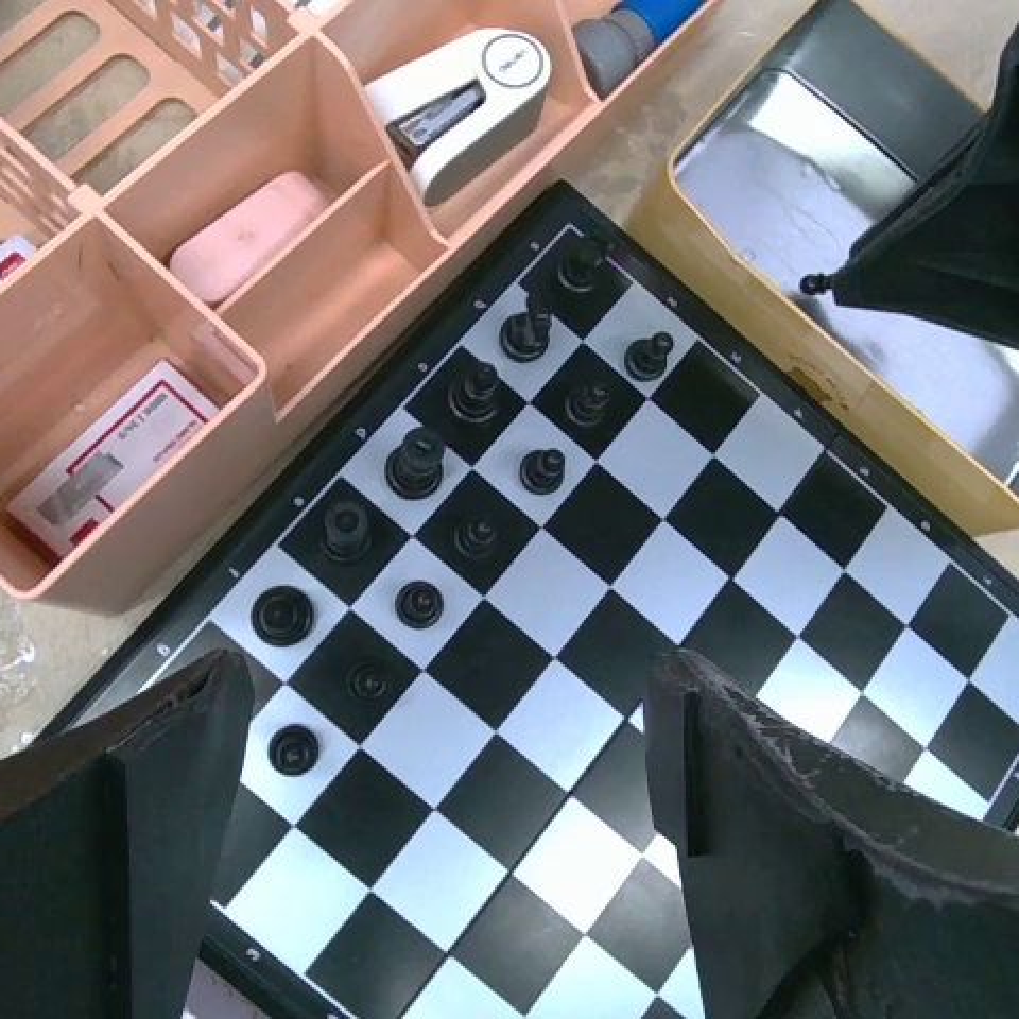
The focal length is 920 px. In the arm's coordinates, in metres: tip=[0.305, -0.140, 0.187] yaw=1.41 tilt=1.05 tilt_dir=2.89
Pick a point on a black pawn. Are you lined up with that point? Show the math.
Black pawn: pixel (646, 359)
Going straight down, the gripper lands at: (403, 695)
Gap right in the picture ≈ 0.083 m
Gap up in the picture ≈ 0.118 m
Picture right, in the arm's axes = (cos(yaw), sin(yaw)) = (cos(1.41), sin(1.41)) = (0.160, 0.987)
Picture up, in the arm's axes = (-sin(yaw), cos(yaw)) = (-0.987, 0.160)
Move = gap right × picture right + gap up × picture up = 0.083 × (0.160, 0.987) + 0.118 × (-0.987, 0.160) = (-0.103, 0.101) m
New position = tip + move = (0.305, -0.140) + (-0.103, 0.101) = (0.202, -0.039) m
Distance to move = √((-0.103)² + 0.101²) = 0.144 m
Lined up (within 0.02 m)? 0.144 ≥ 0.02, so no
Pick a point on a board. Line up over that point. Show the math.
Board: pixel (451, 875)
Going straight down, the gripper lands at: (403, 695)
Gap right in the picture ≈ 0.017 m
Gap up in the picture ≈ -0.057 m
Picture right, in the arm's axes = (cos(yaw), sin(yaw)) = (cos(1.41), sin(1.41)) = (0.160, 0.987)
Picture up, in the arm's axes = (-sin(yaw), cos(yaw)) = (-0.987, 0.160)
Move = gap right × picture right + gap up × picture up = 0.017 × (0.160, 0.987) + (-0.057) × (-0.987, 0.160) = (0.059, 0.008) m
New position = tip + move = (0.305, -0.140) + (0.059, 0.008) = (0.364, -0.132) m
Distance to move = √(0.059² + 0.008²) = 0.060 m
Lined up already (within 0.02 m)? 0.060 ≥ 0.02, so no
